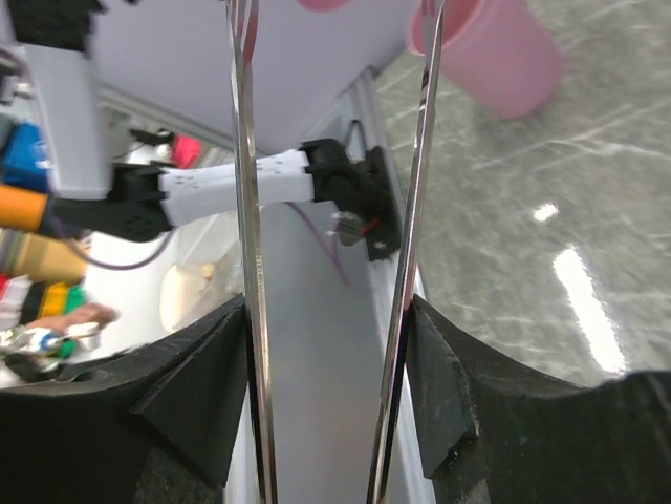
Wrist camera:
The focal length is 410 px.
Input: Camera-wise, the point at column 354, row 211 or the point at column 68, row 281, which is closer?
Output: The point at column 354, row 211.
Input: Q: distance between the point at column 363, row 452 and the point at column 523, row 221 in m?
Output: About 0.374 meters.
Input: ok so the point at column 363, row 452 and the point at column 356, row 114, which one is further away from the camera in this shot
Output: The point at column 356, row 114.
